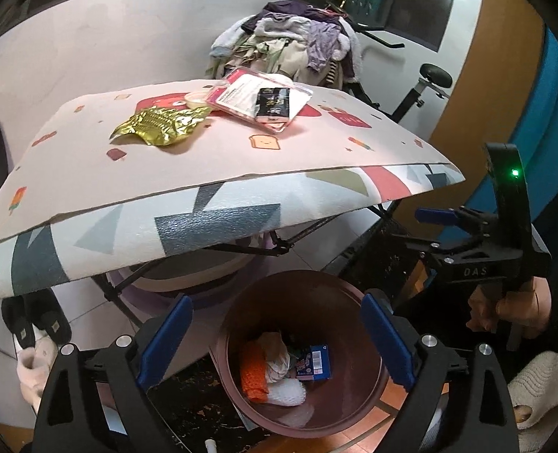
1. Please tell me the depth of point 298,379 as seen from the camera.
In camera coordinates, point 298,379 has a depth of 429 millimetres.
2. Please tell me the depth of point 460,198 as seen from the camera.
In camera coordinates, point 460,198 has a depth of 736 millimetres.
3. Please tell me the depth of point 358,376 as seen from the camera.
In camera coordinates, point 358,376 has a depth of 330 millimetres.
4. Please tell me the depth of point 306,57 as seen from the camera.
In camera coordinates, point 306,57 has a depth of 783 millimetres.
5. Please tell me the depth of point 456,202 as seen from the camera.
In camera coordinates, point 456,202 has a depth of 756 millimetres.
